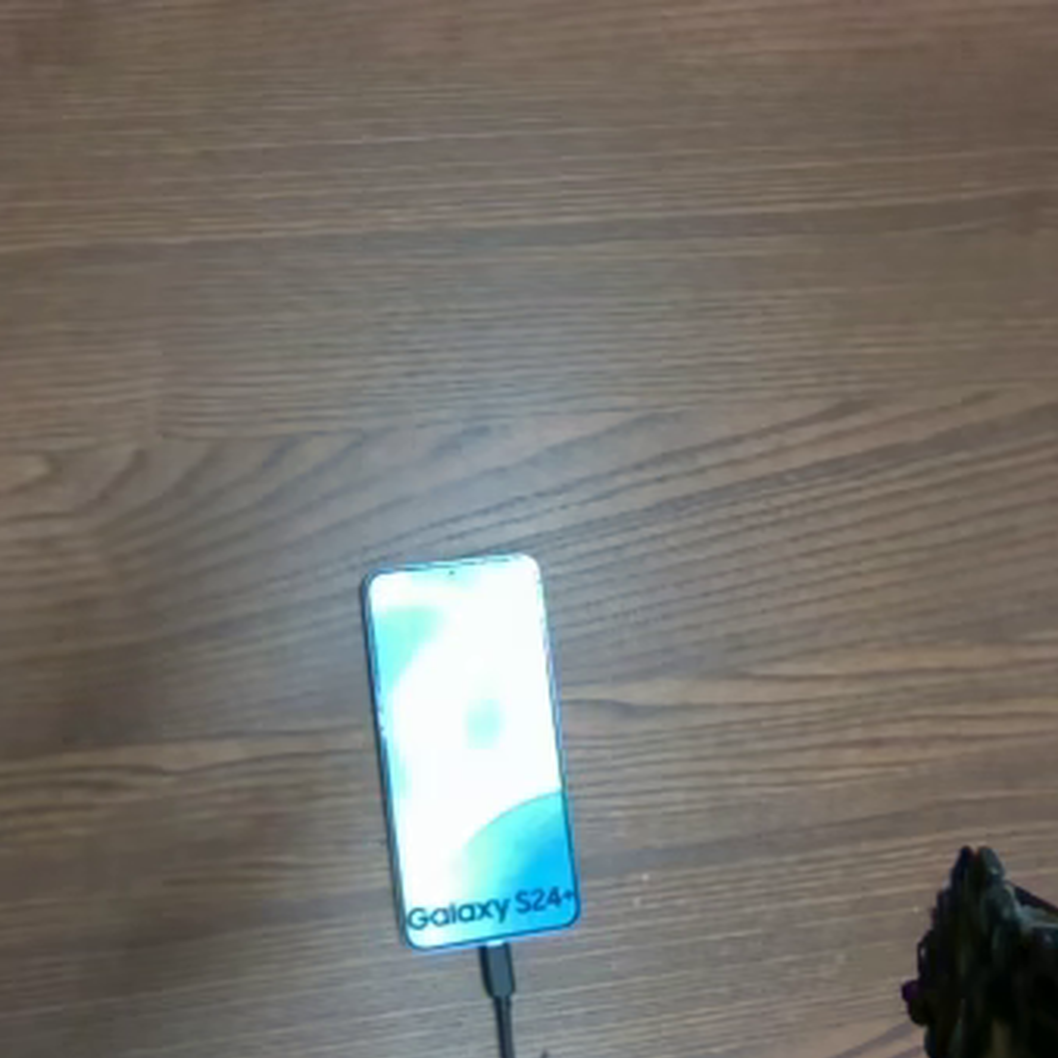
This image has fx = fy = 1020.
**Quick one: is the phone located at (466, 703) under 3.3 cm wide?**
No.

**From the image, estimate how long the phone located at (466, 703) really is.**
15.8 cm.

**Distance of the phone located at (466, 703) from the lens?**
42.8 cm.

